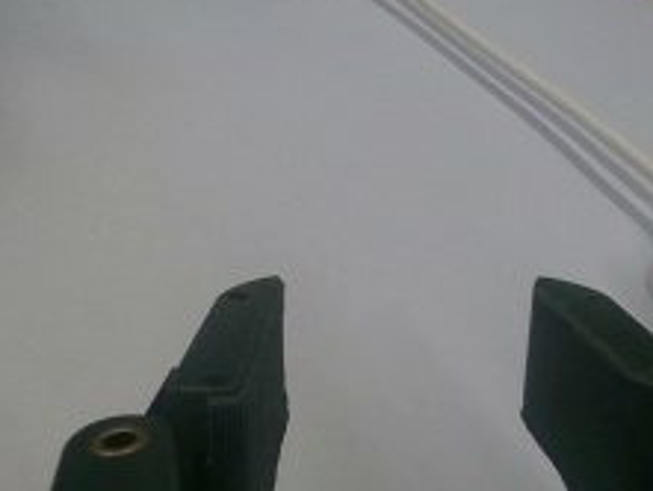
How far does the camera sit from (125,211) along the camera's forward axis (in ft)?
0.858

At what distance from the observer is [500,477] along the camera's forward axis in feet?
0.645

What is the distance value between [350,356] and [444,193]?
98 millimetres

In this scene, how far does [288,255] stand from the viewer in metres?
0.252

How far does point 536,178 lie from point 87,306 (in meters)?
0.201

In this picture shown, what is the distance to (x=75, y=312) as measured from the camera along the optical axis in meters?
0.226

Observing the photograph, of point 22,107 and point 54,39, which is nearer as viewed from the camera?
point 22,107

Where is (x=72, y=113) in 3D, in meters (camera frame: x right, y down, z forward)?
(-0.116, -0.060, 0.300)

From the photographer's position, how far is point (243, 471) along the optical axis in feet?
0.232

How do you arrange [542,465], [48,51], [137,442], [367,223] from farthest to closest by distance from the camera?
[48,51]
[367,223]
[542,465]
[137,442]

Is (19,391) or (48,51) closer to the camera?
(19,391)

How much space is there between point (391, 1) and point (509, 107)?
0.373 ft

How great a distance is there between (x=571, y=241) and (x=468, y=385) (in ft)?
0.300

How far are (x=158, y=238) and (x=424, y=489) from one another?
0.137m

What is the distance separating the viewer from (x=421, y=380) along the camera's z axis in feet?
0.718

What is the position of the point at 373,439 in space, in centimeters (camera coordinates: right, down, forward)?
(1.5, 6.2, 20.2)

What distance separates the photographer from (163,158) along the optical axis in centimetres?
28.5

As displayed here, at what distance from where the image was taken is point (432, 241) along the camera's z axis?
26.5cm

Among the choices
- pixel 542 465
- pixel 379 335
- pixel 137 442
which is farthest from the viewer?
pixel 379 335

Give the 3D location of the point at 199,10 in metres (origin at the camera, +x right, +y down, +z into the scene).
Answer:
(-0.072, -0.132, 0.373)

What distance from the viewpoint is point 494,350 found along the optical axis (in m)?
0.230

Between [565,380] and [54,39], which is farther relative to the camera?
[54,39]

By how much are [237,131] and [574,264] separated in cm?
16.0
